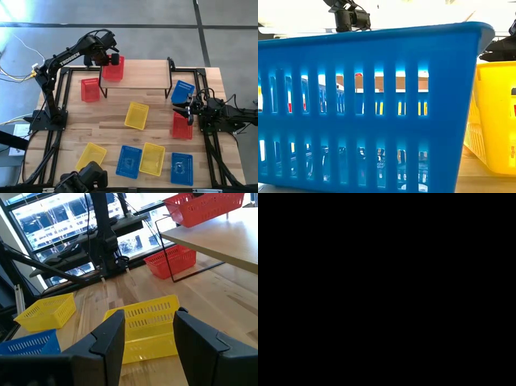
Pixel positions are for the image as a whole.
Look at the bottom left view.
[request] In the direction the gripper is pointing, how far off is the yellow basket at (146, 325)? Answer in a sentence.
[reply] Projected onto the approach axis, the distance from the fingertips to the yellow basket at (146, 325) comes to 242 mm.
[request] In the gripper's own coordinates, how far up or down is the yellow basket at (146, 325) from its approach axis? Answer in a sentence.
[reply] On the wrist cam picture, the yellow basket at (146, 325) is away from where the fingers aim, vertically, by 162 mm down.
